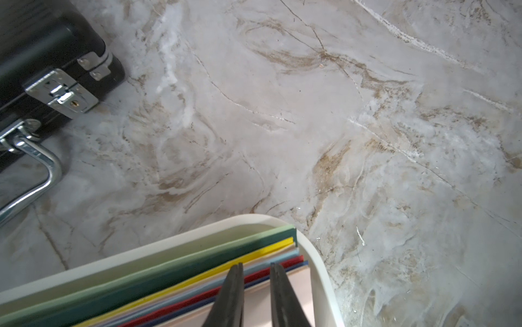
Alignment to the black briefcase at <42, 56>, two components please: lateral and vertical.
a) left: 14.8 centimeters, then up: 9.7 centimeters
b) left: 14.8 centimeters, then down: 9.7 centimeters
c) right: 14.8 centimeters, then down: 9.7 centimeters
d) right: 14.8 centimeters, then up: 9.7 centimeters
a) left: 14.8 centimeters, then up: 9.7 centimeters

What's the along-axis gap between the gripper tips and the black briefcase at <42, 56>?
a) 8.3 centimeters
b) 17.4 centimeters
a) 8.3 centimeters

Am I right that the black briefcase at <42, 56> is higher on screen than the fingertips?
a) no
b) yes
b) yes

